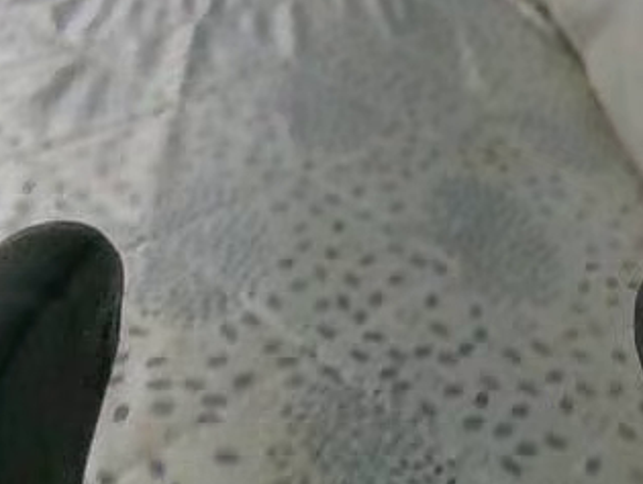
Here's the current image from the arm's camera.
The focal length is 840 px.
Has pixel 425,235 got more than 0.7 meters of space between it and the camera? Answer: no
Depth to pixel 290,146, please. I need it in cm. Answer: 46.1 centimeters
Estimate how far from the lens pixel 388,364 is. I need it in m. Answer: 0.328 meters
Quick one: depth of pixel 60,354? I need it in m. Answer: 0.083 meters
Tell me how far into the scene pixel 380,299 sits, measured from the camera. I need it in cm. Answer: 36.1 centimeters
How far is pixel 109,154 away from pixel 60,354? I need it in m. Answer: 0.370 meters
